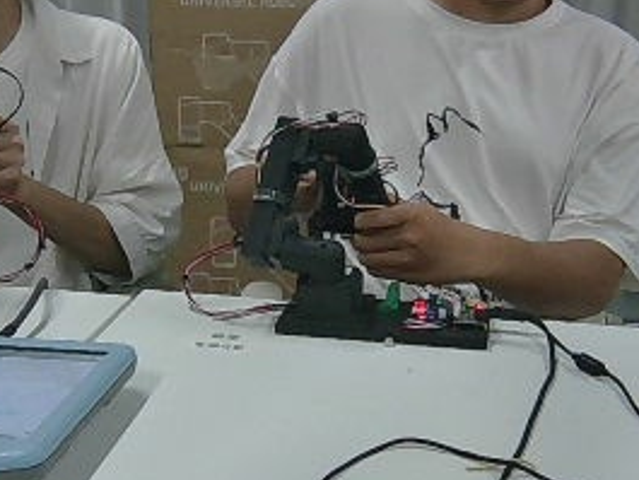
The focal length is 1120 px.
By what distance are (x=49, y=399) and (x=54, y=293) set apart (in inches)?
12.61

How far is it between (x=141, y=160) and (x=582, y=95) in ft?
1.929

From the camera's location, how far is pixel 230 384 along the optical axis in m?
0.942

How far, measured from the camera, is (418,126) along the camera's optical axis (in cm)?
142.5

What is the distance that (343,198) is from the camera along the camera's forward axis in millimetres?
1179

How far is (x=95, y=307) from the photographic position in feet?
3.621

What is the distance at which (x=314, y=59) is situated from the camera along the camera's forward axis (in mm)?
1482

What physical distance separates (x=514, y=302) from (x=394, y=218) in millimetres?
214

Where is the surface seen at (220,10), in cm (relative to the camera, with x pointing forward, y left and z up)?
(284.1, 24.8, 57.2)

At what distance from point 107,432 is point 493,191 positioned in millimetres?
703

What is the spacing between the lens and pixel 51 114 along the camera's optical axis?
1470mm

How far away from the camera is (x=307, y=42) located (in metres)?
1.496

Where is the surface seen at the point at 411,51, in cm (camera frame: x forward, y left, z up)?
(144.3, -11.6, 23.9)

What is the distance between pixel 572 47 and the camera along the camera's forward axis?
1434 mm

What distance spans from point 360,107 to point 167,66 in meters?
1.528

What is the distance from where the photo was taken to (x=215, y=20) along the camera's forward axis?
9.338 ft

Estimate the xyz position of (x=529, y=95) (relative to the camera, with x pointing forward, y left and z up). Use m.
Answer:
(1.414, -0.262, 0.180)

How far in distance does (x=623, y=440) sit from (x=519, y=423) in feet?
0.261
